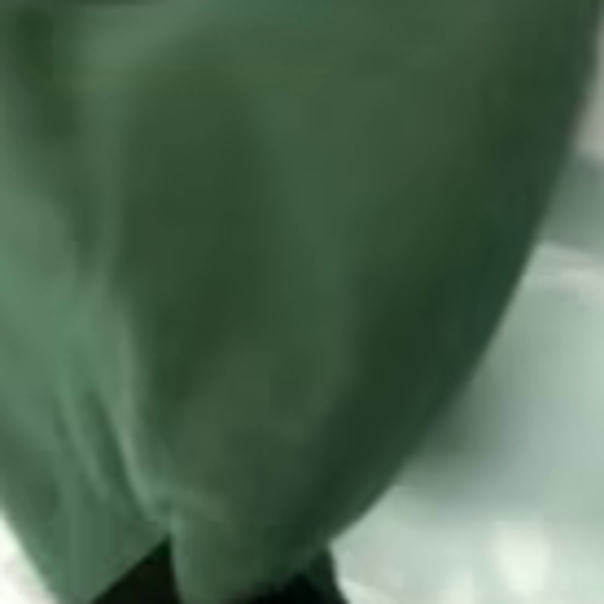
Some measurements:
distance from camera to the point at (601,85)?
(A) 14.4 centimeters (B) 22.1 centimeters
A
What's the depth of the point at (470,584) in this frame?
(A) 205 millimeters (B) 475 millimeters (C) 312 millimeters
A
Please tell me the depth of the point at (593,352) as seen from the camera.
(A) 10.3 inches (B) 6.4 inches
B
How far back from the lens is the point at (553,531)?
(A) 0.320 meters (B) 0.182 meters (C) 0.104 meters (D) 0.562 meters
B
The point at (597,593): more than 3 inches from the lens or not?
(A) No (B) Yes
B
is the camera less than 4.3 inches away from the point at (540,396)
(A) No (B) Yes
A
